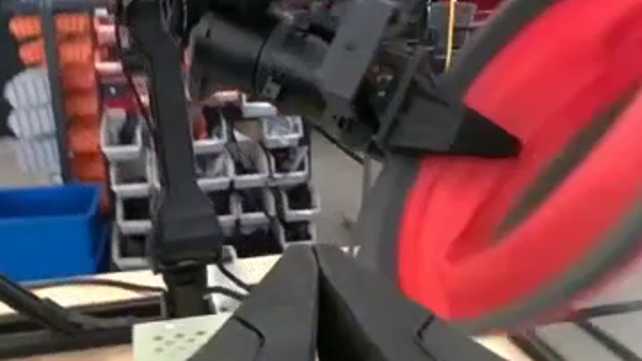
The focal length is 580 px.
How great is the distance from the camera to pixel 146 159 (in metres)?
2.259

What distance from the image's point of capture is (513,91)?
33.6cm

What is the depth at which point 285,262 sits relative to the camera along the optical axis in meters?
0.095

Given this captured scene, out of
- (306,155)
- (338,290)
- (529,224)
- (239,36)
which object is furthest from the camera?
(306,155)

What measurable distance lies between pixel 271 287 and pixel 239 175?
2303 mm

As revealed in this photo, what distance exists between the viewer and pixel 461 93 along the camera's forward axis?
0.347 meters

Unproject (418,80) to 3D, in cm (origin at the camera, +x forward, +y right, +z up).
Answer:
(32.8, 5.4, 5.6)

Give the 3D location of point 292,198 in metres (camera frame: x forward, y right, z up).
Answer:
(2.500, -0.132, -0.076)

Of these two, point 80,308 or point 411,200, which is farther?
point 80,308

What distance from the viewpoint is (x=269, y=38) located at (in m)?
0.349

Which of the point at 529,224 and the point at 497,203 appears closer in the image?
the point at 529,224

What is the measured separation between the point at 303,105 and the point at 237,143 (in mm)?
2015

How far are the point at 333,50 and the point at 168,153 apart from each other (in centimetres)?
38.9

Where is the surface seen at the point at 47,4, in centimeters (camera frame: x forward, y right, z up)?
(232.8, -119.4, 76.9)

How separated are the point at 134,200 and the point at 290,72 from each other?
7.030ft

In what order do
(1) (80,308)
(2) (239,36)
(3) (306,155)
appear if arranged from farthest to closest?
(3) (306,155)
(1) (80,308)
(2) (239,36)

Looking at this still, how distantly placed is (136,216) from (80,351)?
178.8 cm

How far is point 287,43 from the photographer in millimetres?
348

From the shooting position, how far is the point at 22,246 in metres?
2.127

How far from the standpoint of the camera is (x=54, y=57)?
93.57 inches

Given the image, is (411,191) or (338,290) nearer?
(338,290)

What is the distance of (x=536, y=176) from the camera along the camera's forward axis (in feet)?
1.073

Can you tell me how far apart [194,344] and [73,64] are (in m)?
2.341
